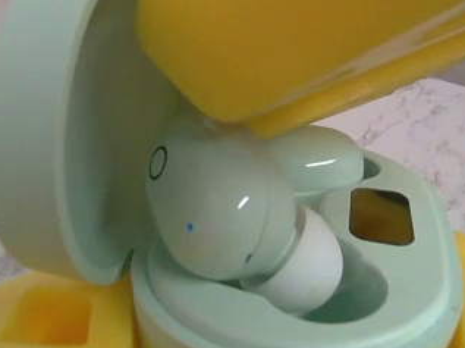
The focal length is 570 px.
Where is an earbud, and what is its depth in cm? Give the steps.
Location: (231, 220)
Opposite edges: (166, 133), (305, 311)
Size in pixels = √((305 - 166)² + (311 - 133)²) = 226 px
Actual size ≈ 2.7 cm
Depth = focal length · actual size / size in pixels = 570 · 2.7 / 226 = 6.8 cm
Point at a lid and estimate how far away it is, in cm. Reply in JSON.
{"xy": [81, 213], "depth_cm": 6.5}
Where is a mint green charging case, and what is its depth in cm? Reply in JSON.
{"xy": [81, 106], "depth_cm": 6.4}
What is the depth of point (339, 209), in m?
0.081
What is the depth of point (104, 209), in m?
0.070
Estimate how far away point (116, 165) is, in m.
0.073
